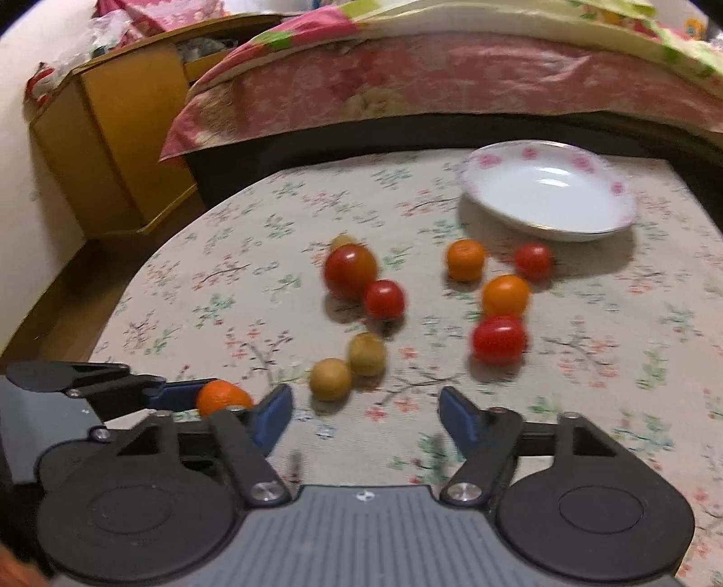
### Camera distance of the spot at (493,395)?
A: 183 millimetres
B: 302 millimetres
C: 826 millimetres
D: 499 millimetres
A: 183 millimetres

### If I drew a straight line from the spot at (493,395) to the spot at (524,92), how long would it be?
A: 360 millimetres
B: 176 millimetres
A: 360 millimetres

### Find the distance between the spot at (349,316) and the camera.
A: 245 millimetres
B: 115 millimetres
A: 245 millimetres

